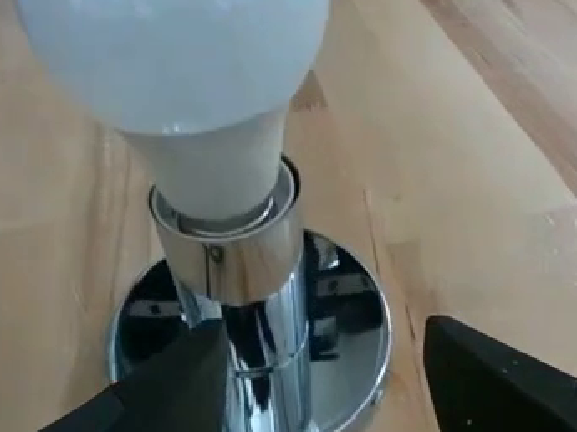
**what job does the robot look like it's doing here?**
fitting or removing a light bulb

**State the lateral offset of the socket stem at (246, 313) with respect to the gripper tips.**
With respect to the gripper tips, the lateral displacement of the socket stem at (246, 313) is 2.3 centimeters to the left.

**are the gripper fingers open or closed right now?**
The gripper fingers are open, with a gap between them.

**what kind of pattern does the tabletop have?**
wood grain with joined planks

